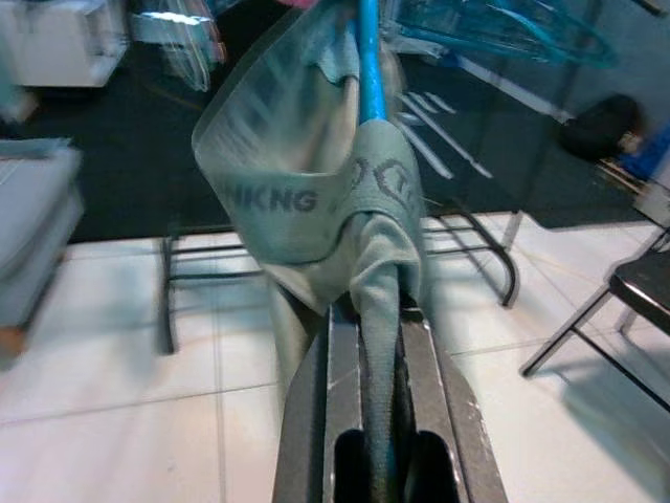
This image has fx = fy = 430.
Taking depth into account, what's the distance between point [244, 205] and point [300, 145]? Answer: Approximately 31mm
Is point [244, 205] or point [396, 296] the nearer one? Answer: Point [396, 296]
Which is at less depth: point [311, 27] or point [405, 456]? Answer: Point [405, 456]
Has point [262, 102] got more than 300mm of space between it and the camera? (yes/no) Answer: No
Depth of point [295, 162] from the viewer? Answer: Approximately 160mm
